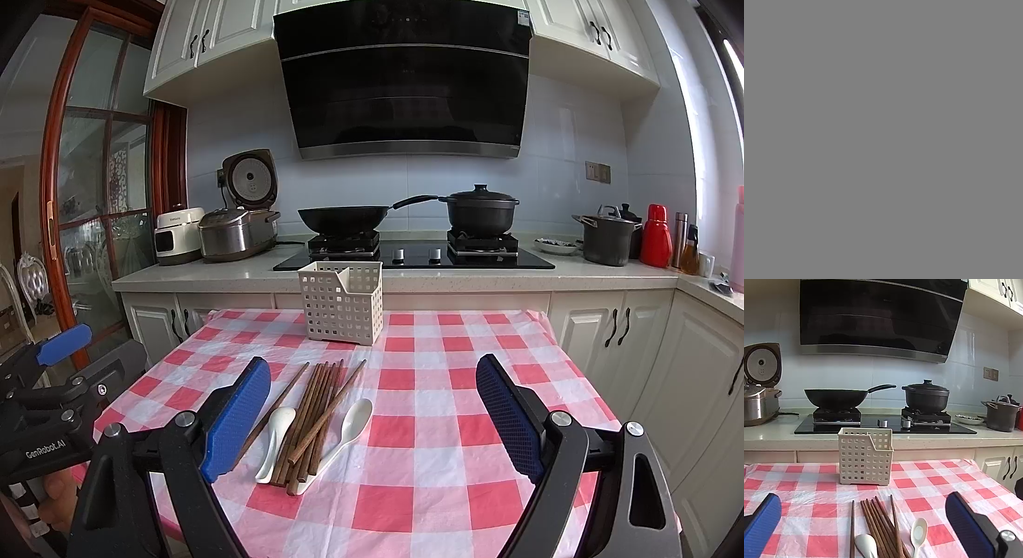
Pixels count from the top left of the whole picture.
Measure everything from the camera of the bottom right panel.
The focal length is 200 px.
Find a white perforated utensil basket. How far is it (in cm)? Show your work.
Pixel: (865, 455)
Endpoints: (838, 455), (893, 457)
Span in pixels = √((893 - 838)² + (457 - 455)²) = 55 px
True span ≈ 14.5 cm
Distance from the camera = focal length · true span / span in pixels = 200 · 14.5 / 55 = 52.7 cm
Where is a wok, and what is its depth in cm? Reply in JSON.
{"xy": [839, 396], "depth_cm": 82.4}
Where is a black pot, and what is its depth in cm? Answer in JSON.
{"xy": [925, 394], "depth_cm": 90.0}
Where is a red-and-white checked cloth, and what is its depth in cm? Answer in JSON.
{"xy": [807, 549], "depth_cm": 30.8}
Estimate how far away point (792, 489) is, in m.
0.510
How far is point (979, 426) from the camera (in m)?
1.022
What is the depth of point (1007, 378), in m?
1.343
